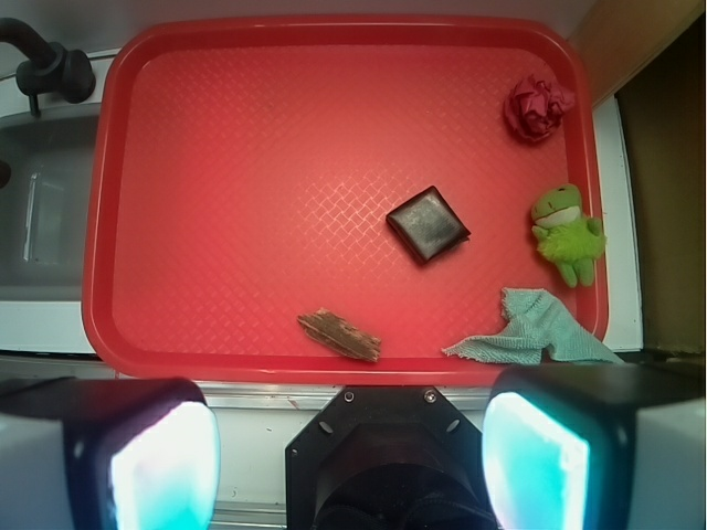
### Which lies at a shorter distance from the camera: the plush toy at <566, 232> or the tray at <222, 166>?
The plush toy

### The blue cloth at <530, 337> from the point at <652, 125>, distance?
Roughly 205 mm

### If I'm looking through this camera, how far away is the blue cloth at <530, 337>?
Roughly 276 mm

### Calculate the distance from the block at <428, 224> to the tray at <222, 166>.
Roughly 181 mm

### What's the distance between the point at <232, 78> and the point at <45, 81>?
Roughly 168 mm

